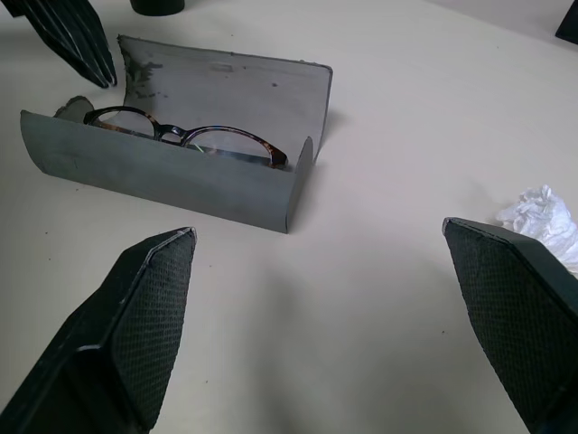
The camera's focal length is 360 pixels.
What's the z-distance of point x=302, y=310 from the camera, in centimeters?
16.1
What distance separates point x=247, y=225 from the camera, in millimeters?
198
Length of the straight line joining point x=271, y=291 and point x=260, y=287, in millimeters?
6
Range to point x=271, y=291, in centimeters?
16.7
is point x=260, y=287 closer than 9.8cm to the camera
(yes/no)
no
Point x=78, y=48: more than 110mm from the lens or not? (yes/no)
yes
